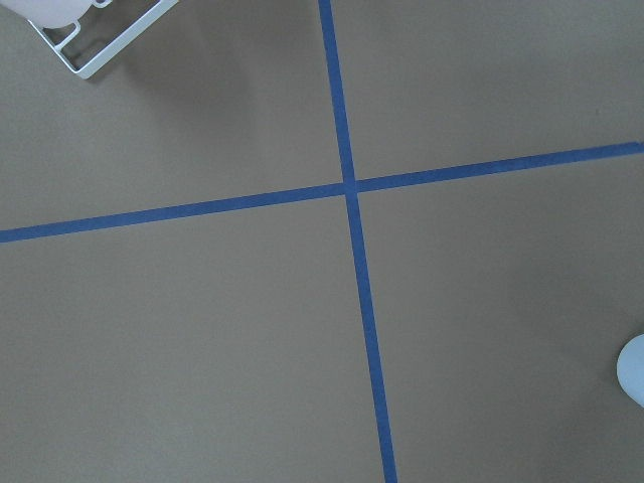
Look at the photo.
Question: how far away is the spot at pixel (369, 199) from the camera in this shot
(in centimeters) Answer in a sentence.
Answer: Looking through the camera, the spot at pixel (369, 199) is about 38.2 centimeters away.

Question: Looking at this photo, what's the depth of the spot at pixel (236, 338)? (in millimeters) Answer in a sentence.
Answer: The spot at pixel (236, 338) has a depth from the camera of 384 millimeters.

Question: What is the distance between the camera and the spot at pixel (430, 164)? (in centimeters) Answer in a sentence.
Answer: The spot at pixel (430, 164) sits 38.0 centimeters from the camera.

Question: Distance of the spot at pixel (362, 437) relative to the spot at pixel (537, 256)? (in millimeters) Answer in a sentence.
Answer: A string stretched from the spot at pixel (537, 256) to the spot at pixel (362, 437) would measure 204 millimeters.

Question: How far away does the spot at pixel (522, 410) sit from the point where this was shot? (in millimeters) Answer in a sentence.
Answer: The spot at pixel (522, 410) appears at a camera distance of 377 millimeters.

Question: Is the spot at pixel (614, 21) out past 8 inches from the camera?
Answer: yes

